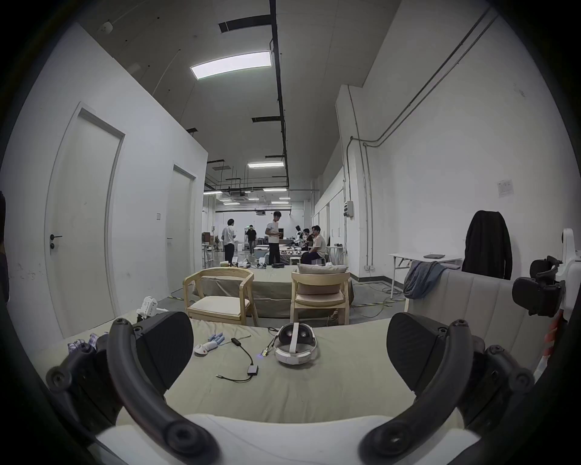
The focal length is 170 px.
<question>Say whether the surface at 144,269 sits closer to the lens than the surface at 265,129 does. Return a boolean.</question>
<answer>true</answer>
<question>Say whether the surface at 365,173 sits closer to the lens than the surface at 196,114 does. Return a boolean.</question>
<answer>true</answer>
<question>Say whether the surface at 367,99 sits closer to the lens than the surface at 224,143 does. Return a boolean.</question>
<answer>true</answer>
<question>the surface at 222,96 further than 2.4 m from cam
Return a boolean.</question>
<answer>true</answer>
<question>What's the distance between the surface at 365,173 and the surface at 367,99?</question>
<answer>2.33 m</answer>
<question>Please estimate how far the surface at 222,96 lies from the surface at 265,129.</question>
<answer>2.30 m</answer>
